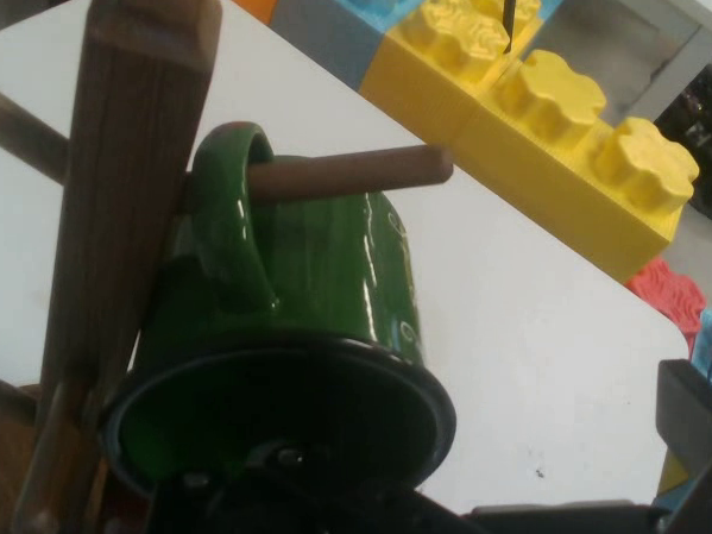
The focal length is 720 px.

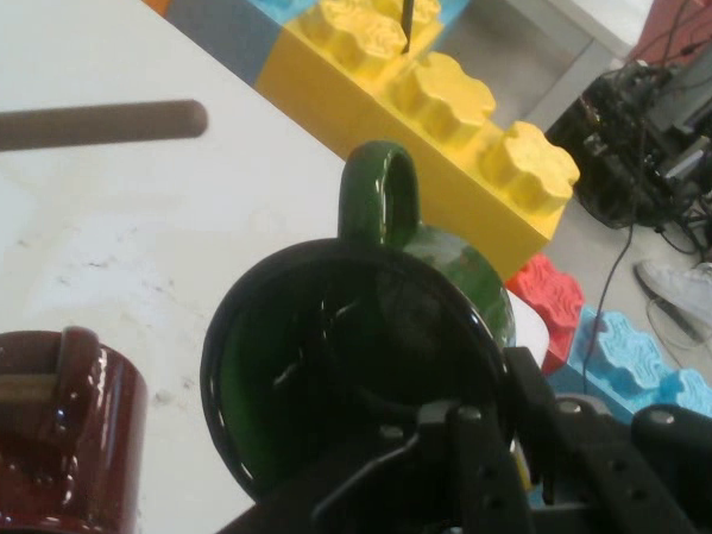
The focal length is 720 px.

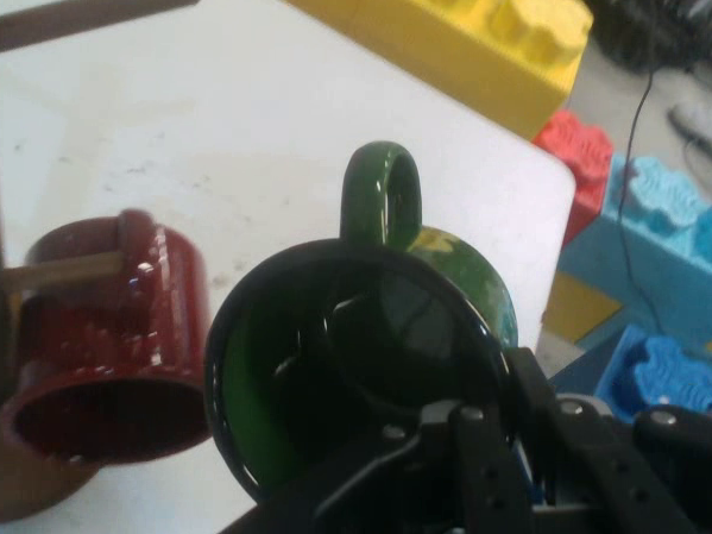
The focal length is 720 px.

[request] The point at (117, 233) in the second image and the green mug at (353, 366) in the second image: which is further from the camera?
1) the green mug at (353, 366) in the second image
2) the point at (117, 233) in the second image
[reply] 2
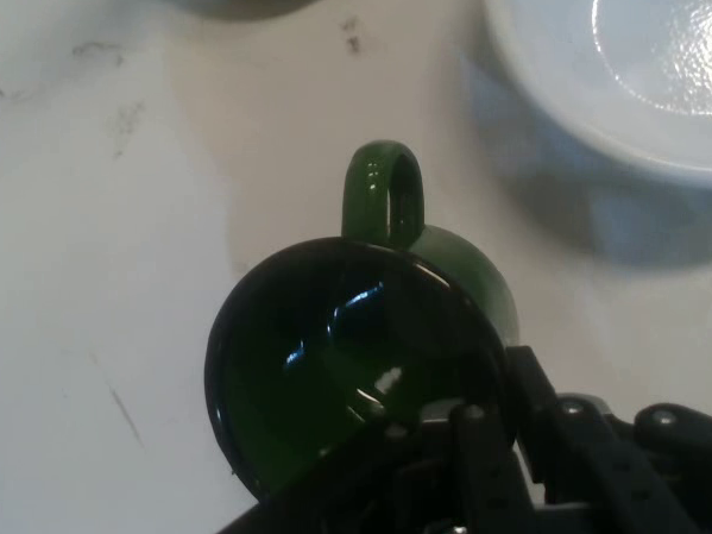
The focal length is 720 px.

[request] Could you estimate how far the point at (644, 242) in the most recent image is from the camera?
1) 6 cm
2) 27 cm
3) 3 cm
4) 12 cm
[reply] 2
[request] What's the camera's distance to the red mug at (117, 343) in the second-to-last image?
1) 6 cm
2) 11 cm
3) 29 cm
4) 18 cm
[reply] 3
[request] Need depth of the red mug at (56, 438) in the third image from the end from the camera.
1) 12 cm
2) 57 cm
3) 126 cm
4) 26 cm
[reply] 4
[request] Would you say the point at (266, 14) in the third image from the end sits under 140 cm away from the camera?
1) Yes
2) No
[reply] 1
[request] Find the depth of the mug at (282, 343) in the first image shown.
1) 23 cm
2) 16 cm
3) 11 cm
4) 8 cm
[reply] 2
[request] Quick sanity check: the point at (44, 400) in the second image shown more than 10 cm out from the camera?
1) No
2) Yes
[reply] 2
